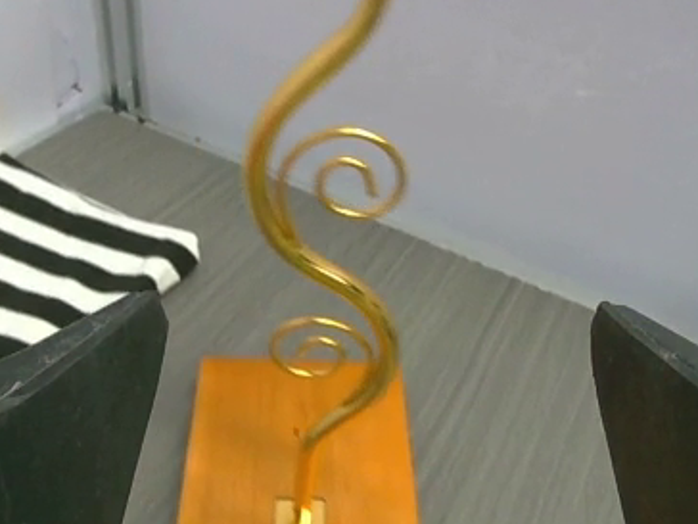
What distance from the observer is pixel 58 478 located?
0.106 meters

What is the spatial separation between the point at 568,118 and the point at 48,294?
38.0 centimetres

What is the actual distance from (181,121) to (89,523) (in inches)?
25.86

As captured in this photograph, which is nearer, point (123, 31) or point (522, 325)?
point (522, 325)

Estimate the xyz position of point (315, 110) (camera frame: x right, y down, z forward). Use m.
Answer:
(-0.028, -0.131, 0.648)

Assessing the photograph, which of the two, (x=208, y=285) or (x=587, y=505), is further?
(x=208, y=285)

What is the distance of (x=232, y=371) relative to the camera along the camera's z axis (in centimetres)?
44.6

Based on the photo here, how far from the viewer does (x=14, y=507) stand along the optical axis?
0.309 ft

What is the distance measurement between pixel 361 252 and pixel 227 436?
0.202 m

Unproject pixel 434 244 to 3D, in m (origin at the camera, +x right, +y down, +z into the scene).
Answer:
(0.067, -0.014, 0.587)

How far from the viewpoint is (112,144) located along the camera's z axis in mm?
645

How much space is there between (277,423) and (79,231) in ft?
0.731

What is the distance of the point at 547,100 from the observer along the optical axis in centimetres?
54.5

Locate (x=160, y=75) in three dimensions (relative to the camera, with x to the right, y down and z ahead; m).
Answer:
(-0.179, -0.177, 0.716)

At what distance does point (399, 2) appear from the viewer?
55.7 cm

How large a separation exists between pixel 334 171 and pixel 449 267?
0.510ft

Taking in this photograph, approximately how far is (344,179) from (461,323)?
193mm

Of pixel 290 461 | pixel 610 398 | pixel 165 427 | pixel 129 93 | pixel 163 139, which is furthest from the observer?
pixel 129 93

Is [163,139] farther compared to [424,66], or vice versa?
[163,139]

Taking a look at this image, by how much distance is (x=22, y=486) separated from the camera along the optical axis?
9.6 cm

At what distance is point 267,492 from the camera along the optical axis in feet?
1.275

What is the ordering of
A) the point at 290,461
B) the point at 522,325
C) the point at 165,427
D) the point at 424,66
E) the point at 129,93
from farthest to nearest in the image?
the point at 129,93 → the point at 424,66 → the point at 522,325 → the point at 165,427 → the point at 290,461

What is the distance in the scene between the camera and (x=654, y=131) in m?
0.519
